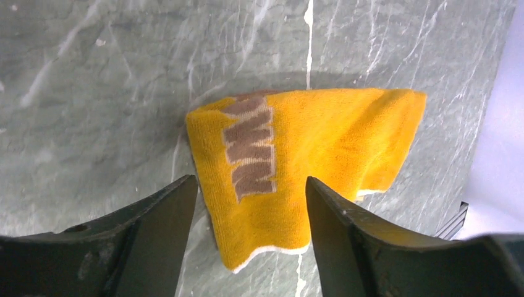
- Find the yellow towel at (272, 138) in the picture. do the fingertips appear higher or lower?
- lower
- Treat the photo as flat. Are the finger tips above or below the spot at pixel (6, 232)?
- above
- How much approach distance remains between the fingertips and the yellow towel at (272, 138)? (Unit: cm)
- 4.4 centimetres
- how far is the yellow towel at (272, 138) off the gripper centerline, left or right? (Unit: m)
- 0.013 metres right
